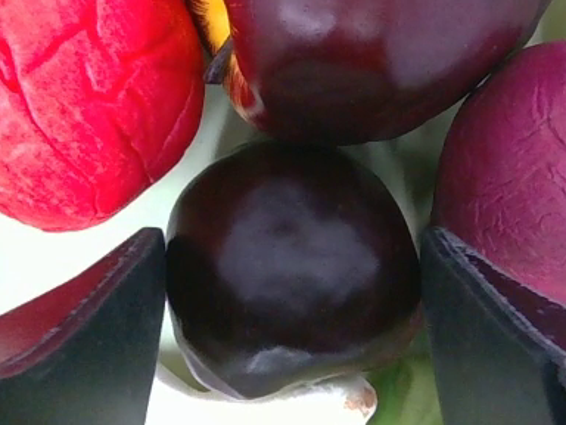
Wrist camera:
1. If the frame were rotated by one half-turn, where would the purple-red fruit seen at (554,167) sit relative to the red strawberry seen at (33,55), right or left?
left
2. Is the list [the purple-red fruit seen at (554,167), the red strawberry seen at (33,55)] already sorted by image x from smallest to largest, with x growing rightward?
no
